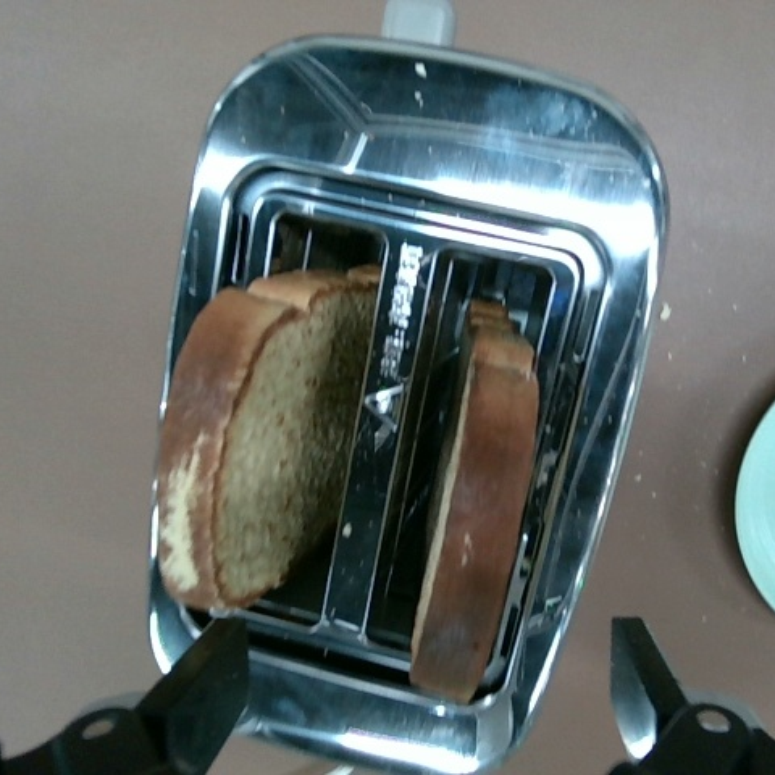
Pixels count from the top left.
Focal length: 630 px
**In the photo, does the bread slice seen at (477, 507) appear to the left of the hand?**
No

